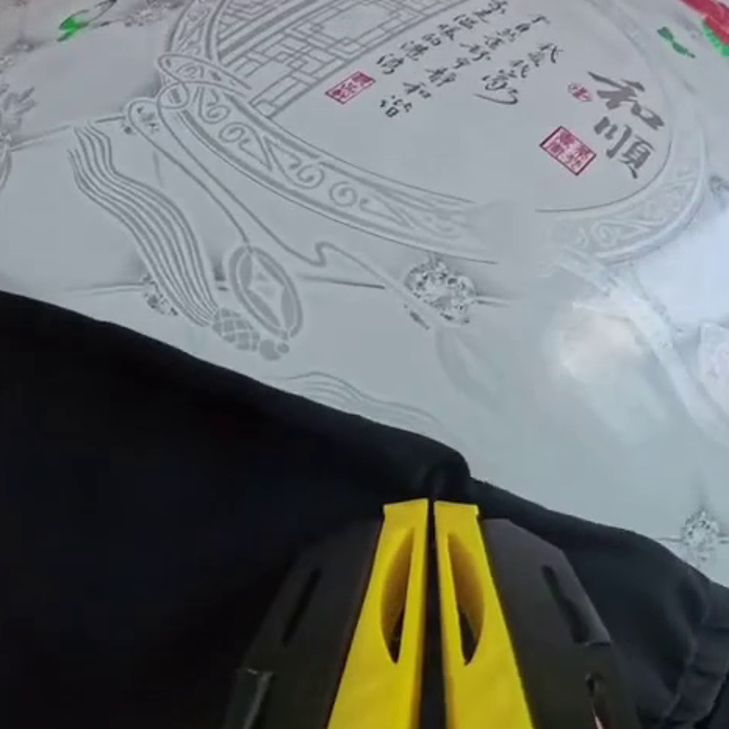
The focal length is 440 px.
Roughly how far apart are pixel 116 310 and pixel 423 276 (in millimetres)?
124

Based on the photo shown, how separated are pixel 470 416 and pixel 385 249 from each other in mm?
76

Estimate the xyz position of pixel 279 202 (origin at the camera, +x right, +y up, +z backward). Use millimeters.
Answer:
(-36, 70, -186)

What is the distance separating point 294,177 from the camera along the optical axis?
18.9cm

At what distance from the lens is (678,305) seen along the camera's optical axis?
189 mm

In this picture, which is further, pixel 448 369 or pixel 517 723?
pixel 448 369

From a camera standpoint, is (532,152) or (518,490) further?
(532,152)

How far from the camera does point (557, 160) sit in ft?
0.666

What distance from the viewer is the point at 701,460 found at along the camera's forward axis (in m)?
0.170

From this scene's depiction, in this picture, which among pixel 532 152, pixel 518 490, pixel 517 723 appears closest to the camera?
pixel 517 723

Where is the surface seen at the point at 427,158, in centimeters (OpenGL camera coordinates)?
(2.6, 9.5, -19.6)

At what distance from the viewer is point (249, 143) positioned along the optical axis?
193 millimetres

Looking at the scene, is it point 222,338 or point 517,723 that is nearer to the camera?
point 517,723

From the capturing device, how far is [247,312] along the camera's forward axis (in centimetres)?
17.3

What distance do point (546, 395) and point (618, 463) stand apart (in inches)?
1.79

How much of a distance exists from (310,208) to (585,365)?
13.2 centimetres

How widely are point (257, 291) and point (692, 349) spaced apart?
0.661 ft

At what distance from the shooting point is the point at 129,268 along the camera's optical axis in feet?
0.577

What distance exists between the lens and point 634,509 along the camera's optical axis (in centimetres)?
16.2

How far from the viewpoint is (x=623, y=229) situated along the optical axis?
0.644ft

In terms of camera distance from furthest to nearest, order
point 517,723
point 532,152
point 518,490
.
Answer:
point 532,152 → point 518,490 → point 517,723

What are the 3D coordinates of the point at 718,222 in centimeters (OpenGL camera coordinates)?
(19.7, 10.2, -20.7)

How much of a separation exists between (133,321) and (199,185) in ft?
0.214
